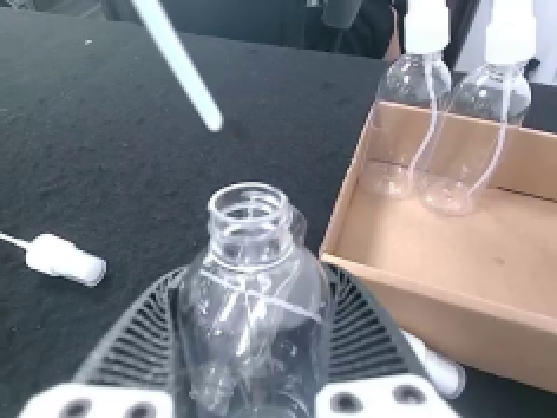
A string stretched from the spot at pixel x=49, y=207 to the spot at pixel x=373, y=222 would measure 9.3 inches.
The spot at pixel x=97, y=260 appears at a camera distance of 9.5 inches.
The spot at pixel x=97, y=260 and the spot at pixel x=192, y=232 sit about 2.5 inches from each other.
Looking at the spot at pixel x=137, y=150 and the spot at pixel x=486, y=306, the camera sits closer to the spot at pixel x=486, y=306.
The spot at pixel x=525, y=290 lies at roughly 9.2 inches from the camera.
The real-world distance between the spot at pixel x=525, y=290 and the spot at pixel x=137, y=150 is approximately 11.6 inches.
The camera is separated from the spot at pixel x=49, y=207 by 11.6 inches.
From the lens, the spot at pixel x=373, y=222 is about 10.6 inches away.
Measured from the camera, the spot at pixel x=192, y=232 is 10.9 inches away.
